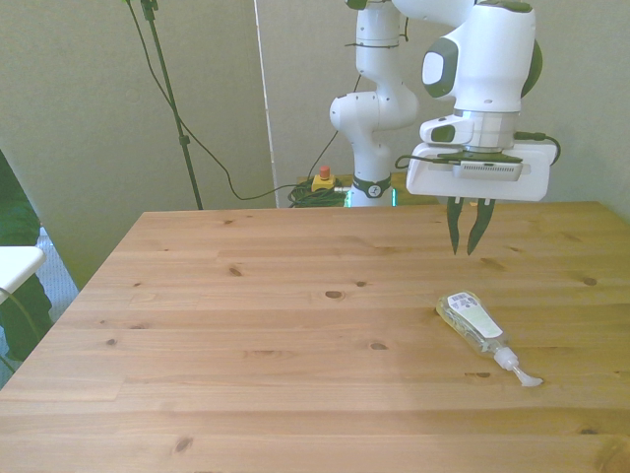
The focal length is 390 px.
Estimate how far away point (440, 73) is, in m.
0.555
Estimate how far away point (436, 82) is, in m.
0.565
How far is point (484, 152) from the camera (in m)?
0.547
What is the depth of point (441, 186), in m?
0.580
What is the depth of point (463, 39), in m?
0.522
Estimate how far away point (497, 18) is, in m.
0.472
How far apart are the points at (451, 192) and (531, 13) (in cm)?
23.9
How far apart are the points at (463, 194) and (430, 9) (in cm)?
35.5
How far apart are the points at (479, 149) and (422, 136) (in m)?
0.079
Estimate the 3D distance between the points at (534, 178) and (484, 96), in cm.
14.3
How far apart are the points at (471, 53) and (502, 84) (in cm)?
5.7
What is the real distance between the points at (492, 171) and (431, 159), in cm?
8.7
